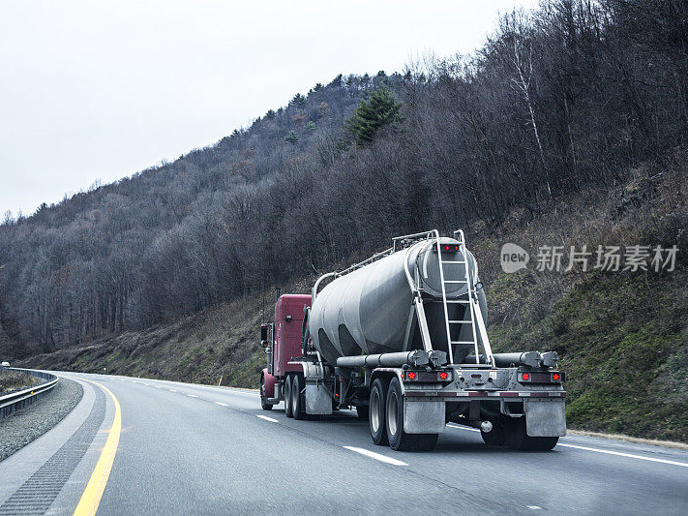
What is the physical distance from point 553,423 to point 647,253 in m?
10.2

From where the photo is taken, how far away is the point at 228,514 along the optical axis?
5.91 m

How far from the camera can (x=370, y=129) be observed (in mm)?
54532

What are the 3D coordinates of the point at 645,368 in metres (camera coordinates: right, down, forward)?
(6.45, 2.36, 14.87)

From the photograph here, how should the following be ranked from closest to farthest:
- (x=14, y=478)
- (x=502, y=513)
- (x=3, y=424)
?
(x=502, y=513) < (x=14, y=478) < (x=3, y=424)

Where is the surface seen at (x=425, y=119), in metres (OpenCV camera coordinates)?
(4.81, -8.20, 40.90)

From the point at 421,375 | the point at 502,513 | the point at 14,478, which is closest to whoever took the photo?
the point at 502,513

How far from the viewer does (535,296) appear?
902 inches

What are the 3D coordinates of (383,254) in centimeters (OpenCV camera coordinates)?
(79, -8, 1380)

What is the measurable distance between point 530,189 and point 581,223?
7.03 metres

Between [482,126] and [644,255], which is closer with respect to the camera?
[644,255]

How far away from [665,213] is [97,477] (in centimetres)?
1716

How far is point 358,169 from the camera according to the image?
1958 inches

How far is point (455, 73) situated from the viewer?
4022 centimetres

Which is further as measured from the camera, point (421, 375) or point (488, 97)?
point (488, 97)

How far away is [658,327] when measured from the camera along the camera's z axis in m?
15.9

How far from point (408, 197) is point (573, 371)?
25489mm

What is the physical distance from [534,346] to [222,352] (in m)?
37.2

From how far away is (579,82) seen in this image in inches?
1161

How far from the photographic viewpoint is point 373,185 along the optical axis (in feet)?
149

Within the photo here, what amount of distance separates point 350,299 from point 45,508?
27.0ft

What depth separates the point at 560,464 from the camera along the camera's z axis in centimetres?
904

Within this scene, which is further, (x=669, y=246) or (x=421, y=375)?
(x=669, y=246)
